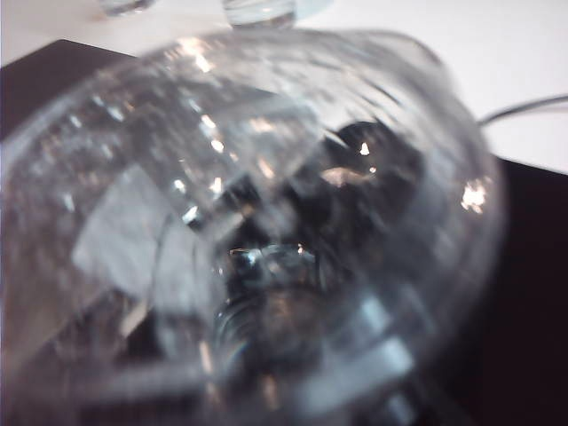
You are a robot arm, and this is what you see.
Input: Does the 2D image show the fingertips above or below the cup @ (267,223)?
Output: below
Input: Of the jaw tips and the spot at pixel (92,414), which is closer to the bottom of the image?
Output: the spot at pixel (92,414)
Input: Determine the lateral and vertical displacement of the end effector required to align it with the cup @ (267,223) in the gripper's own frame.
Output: left 0.004 m and down 0.026 m
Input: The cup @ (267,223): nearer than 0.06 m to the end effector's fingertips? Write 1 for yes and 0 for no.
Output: 0
